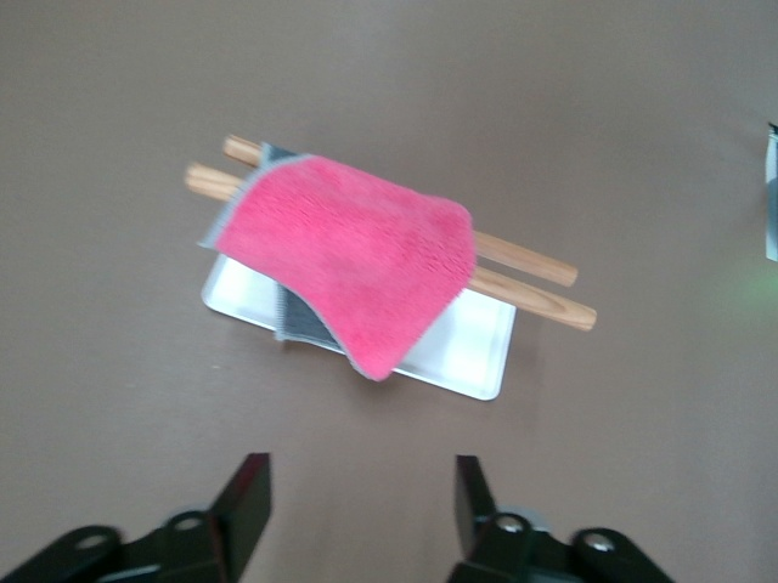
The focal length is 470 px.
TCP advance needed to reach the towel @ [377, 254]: 4 inches
